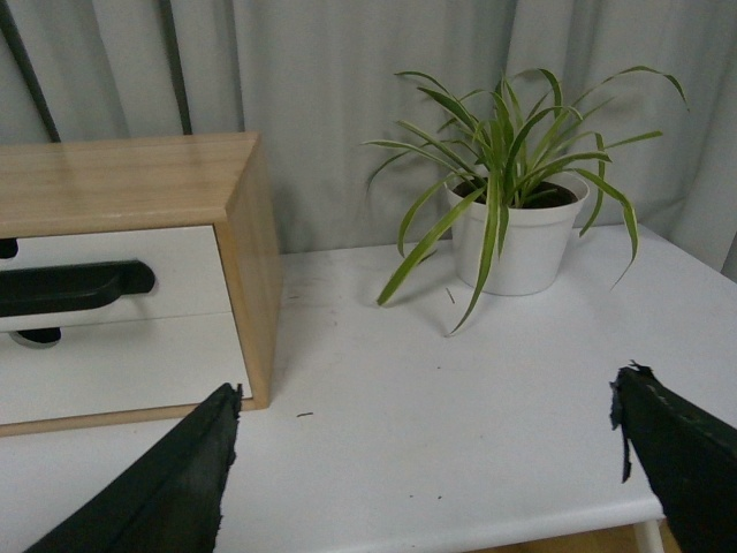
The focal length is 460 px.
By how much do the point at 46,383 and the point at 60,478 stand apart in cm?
8.2

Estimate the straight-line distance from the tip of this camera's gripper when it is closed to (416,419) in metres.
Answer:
0.351

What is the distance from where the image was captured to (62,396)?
0.408 m

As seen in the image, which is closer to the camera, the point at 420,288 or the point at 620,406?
the point at 620,406

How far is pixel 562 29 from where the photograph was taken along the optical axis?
577 mm

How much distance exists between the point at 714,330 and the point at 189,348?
578mm

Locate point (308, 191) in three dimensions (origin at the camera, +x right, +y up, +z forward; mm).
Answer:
(-90, 132, 674)

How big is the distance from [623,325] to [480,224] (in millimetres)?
210

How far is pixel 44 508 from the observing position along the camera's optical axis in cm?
36.2

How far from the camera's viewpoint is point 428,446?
40.5 centimetres

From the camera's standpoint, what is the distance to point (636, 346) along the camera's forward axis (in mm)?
514

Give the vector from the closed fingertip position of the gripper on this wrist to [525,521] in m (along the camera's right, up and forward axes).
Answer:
(0.111, -0.158, 0.243)

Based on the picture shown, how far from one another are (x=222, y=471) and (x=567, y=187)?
0.611m

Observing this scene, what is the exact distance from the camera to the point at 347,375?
0.490 metres

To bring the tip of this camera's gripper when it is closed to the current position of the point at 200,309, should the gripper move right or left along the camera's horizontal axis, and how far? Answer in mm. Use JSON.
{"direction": "left", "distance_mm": 146}

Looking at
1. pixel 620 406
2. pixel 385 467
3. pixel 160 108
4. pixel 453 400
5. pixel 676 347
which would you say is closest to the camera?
pixel 620 406

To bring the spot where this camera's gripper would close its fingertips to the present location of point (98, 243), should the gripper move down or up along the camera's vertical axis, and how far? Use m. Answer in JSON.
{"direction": "up", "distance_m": 0.051}

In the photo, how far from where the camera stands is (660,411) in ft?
0.276

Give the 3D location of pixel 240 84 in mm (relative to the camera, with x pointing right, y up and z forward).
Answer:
(-165, 252, 582)

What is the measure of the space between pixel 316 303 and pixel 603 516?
0.392 metres

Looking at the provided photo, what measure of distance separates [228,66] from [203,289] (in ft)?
1.137

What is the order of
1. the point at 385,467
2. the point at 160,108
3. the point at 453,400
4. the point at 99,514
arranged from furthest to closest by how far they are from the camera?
the point at 160,108 → the point at 453,400 → the point at 385,467 → the point at 99,514

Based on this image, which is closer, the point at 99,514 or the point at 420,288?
the point at 99,514

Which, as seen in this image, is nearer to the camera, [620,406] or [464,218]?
[620,406]

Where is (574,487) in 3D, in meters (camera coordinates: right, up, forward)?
(0.165, -0.166, 0.366)

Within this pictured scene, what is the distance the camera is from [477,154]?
624mm

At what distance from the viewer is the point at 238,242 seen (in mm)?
372
